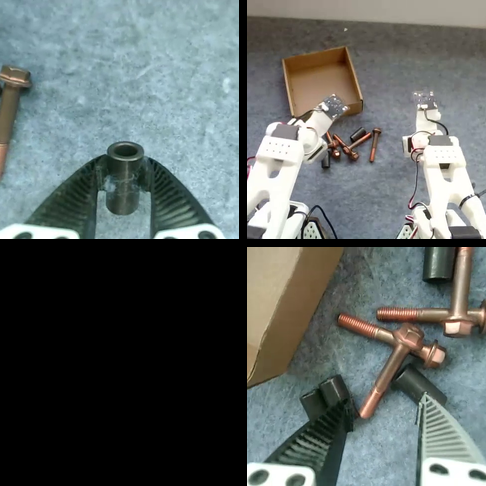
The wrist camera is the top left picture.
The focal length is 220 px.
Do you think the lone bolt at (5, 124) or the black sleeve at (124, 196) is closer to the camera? The black sleeve
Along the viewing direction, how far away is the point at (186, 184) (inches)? 5.8 inches
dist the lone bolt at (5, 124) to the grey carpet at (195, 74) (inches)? 4.8 inches
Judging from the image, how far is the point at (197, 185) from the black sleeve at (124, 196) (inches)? 2.3 inches
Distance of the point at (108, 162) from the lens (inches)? 4.4 inches
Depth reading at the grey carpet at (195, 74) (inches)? 5.5 inches
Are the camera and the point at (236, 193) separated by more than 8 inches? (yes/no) No
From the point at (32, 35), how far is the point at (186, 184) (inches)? 5.4 inches
